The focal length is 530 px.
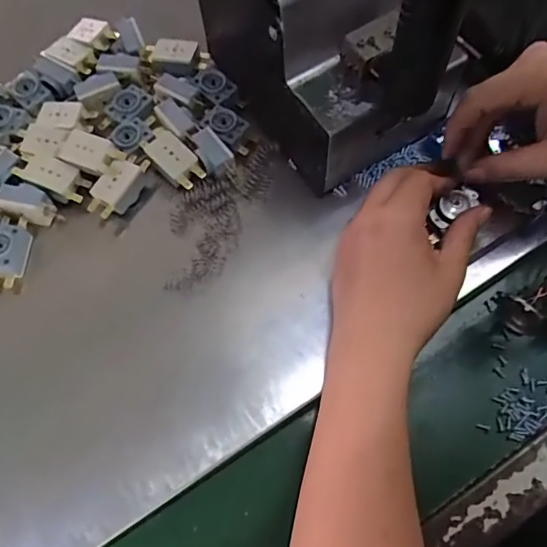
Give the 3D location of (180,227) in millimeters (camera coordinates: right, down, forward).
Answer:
(-73, -36, 415)

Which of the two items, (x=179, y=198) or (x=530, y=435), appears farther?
(x=179, y=198)

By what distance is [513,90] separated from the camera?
1.072ft

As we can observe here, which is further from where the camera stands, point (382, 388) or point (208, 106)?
point (208, 106)

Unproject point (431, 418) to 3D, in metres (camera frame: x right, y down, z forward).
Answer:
(0.113, 0.104, 0.381)

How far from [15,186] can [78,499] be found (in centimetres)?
41.7

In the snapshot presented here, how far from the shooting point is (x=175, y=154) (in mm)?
424

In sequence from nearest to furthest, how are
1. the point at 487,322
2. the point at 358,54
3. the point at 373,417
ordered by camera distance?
the point at 373,417
the point at 358,54
the point at 487,322

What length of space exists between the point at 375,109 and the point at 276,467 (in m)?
0.257

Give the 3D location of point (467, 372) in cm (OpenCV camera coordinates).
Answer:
(14.3, 7.3, 39.1)

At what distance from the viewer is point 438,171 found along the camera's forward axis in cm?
36.8

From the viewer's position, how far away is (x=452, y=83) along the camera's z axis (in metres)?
0.402

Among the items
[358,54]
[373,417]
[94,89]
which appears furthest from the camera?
[94,89]

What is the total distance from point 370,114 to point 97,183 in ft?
0.706

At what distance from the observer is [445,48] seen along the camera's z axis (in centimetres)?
33.3

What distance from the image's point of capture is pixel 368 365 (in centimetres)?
32.2

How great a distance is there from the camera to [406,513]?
0.954ft

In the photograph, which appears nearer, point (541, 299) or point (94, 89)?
point (541, 299)

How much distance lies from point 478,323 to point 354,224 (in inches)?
5.53

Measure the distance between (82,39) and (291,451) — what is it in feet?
1.309

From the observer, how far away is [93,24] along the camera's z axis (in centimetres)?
48.4

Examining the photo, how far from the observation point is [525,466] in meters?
0.362

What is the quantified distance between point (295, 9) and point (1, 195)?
10.24 inches
